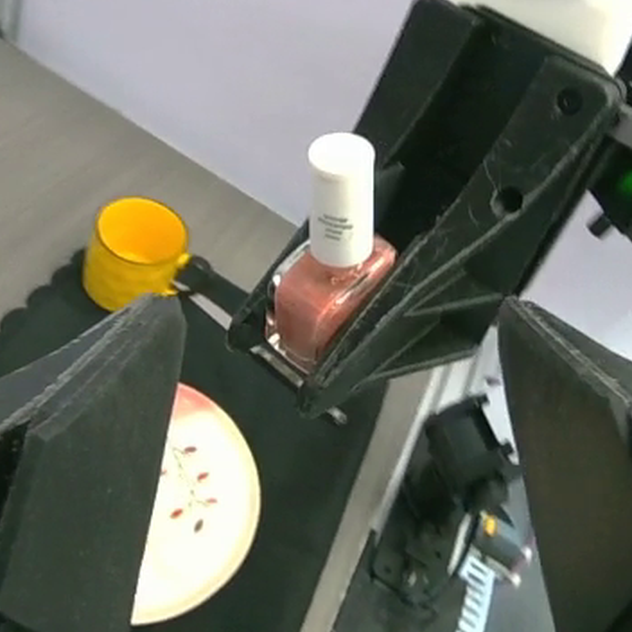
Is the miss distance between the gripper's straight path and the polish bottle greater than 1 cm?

yep

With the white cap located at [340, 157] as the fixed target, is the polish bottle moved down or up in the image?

up

